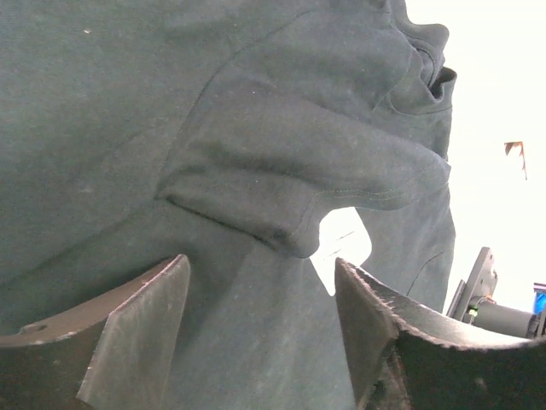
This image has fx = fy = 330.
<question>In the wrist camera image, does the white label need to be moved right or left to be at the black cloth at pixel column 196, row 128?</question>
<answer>left</answer>
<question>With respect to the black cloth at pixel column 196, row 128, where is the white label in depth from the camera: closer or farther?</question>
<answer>farther</answer>
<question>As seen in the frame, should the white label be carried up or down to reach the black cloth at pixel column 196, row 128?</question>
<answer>up</answer>
